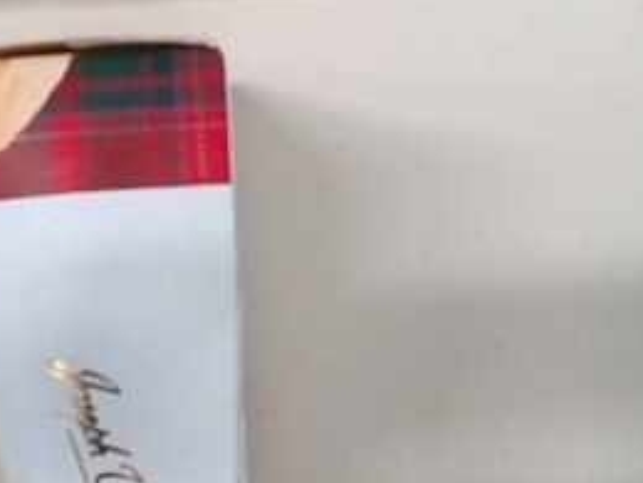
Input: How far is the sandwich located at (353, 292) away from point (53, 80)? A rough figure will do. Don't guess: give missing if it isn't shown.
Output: missing
